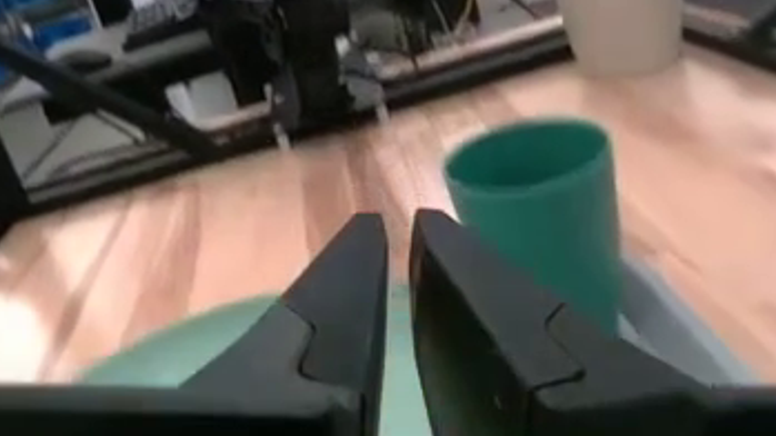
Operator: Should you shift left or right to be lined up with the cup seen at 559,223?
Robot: right
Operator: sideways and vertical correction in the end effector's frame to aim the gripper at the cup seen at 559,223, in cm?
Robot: right: 9 centimetres and down: 9 centimetres
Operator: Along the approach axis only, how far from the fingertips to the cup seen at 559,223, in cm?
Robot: 17 centimetres
